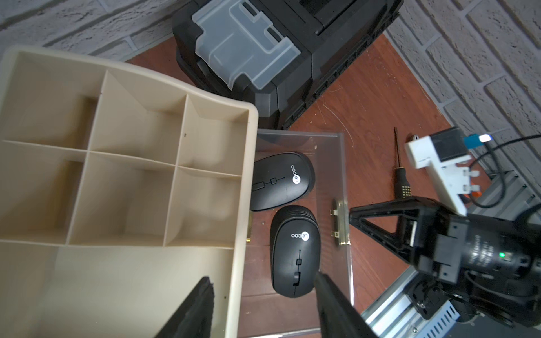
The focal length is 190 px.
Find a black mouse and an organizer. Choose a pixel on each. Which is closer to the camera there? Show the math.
Black mouse: pixel (296, 241), depth: about 21.0 cm
Organizer: pixel (106, 216), depth: about 14.3 cm
Depths: 14.3 < 21.0
Answer: organizer
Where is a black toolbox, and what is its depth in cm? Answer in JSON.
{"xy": [331, 28], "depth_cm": 27.1}
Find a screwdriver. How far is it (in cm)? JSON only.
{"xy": [403, 190], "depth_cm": 43.4}
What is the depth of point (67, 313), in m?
0.151
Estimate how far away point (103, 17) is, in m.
0.351
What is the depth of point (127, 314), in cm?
15.6
